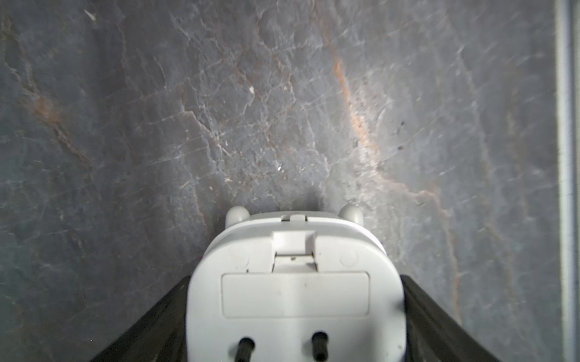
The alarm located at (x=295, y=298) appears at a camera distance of 72 mm.
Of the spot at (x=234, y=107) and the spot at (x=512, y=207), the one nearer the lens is the spot at (x=234, y=107).
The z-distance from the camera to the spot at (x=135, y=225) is 117 mm.
